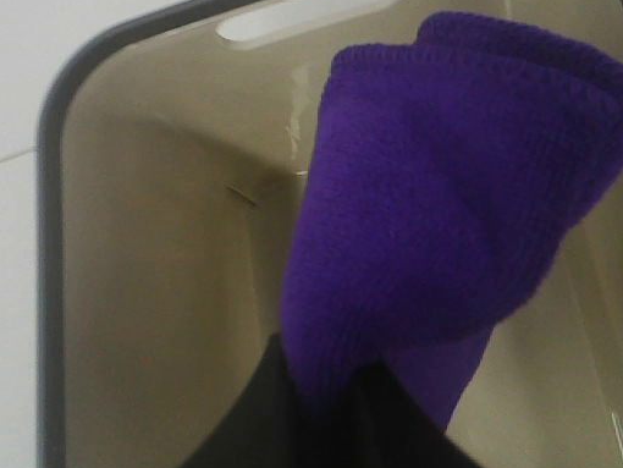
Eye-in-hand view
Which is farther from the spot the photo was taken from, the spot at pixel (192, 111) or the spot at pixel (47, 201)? spot at pixel (192, 111)
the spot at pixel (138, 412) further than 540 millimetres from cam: nope
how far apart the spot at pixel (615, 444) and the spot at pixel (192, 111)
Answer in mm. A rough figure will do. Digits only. 318
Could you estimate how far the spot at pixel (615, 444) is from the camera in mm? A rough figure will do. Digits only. 372
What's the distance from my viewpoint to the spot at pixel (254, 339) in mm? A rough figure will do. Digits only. 439
